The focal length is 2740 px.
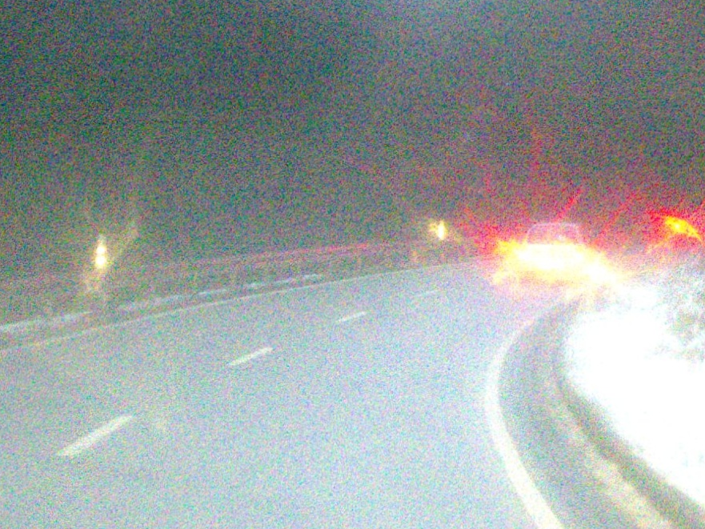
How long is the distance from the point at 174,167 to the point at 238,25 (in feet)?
13.4

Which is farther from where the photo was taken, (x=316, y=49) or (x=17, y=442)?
(x=316, y=49)

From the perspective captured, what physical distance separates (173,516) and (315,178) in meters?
62.0

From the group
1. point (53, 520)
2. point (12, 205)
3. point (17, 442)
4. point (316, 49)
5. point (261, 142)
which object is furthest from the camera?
point (316, 49)

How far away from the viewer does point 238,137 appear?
69.1 metres

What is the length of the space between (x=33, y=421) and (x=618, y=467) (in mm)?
4748

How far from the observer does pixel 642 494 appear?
1603cm

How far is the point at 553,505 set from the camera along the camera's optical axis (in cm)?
1517

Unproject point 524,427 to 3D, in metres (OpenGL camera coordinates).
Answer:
(1.31, -1.24, -20.93)

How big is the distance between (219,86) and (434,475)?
176 ft

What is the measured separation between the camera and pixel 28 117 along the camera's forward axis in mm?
54866

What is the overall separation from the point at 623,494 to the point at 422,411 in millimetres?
6104

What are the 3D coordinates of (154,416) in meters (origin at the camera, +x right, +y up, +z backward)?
(-1.55, -1.18, -21.44)

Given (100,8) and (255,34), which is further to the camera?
(255,34)

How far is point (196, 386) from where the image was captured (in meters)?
25.1

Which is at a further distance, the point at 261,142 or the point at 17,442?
the point at 261,142

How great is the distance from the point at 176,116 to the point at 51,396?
159ft

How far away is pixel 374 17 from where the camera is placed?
3079 inches

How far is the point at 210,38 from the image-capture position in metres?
69.4

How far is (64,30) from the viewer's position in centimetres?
5435

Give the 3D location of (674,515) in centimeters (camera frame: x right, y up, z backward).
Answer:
(175, -135, -1493)

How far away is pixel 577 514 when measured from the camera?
1471 cm

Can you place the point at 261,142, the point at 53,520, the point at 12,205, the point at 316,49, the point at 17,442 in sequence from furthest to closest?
the point at 316,49
the point at 261,142
the point at 12,205
the point at 17,442
the point at 53,520
